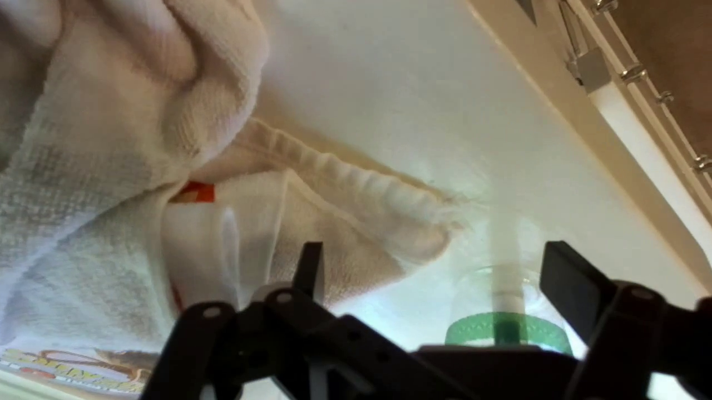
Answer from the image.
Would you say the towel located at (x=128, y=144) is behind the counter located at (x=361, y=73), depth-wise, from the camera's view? no
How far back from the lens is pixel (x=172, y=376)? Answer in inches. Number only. 3.4
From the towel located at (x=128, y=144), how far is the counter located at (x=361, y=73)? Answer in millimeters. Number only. 81
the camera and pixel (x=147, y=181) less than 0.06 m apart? no
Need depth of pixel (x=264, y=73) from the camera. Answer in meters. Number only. 0.157
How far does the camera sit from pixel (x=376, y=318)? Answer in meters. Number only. 0.288
